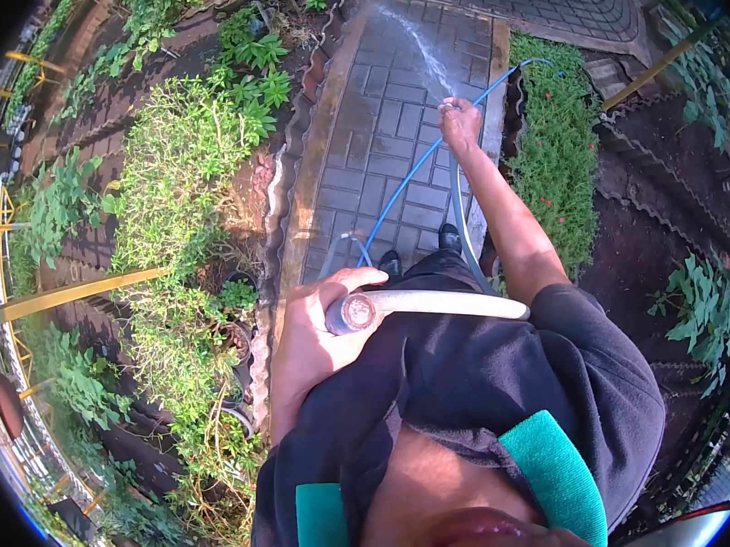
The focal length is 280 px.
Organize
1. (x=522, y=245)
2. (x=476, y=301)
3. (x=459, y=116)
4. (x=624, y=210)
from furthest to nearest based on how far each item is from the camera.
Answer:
(x=624, y=210) → (x=459, y=116) → (x=522, y=245) → (x=476, y=301)

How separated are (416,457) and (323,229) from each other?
4.069ft

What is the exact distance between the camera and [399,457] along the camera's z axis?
158mm

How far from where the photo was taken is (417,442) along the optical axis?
16.2 centimetres

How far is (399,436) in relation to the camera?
0.550 feet

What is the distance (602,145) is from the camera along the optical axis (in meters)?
1.122

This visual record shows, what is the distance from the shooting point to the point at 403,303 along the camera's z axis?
8.45 inches

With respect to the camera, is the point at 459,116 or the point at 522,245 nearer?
the point at 522,245

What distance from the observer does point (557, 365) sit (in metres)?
0.159

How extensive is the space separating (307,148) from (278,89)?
0.342 m

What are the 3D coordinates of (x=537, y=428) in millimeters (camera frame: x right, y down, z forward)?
(94, 87, 116)

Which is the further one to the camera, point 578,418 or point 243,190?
point 243,190

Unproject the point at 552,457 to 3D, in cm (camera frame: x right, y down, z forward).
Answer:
(9.8, 9.9, 9.9)

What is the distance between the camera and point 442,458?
0.482ft

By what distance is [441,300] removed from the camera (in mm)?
212

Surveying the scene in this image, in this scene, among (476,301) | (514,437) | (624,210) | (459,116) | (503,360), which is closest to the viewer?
(514,437)

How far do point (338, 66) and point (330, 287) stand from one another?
1431mm

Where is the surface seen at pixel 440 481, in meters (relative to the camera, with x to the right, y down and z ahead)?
(0.046, 0.132, 0.136)

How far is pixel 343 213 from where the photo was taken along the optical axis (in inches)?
50.81

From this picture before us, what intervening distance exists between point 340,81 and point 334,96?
99 mm

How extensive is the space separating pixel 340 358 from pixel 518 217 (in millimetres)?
290

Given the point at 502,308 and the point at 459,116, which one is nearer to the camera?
the point at 502,308

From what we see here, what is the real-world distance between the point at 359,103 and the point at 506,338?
133.3 centimetres
